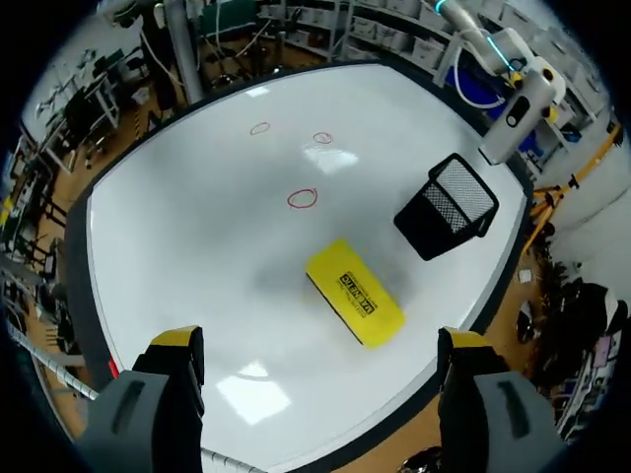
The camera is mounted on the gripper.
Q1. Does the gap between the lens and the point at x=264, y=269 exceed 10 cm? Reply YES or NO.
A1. YES

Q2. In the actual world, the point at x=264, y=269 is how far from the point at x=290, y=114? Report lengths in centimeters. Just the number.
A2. 27

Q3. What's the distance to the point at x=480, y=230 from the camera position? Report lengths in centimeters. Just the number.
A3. 15

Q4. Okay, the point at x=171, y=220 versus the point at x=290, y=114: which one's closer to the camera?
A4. point at x=171, y=220

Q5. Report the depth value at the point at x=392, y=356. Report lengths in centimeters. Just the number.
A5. 19

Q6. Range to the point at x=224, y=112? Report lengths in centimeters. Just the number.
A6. 31

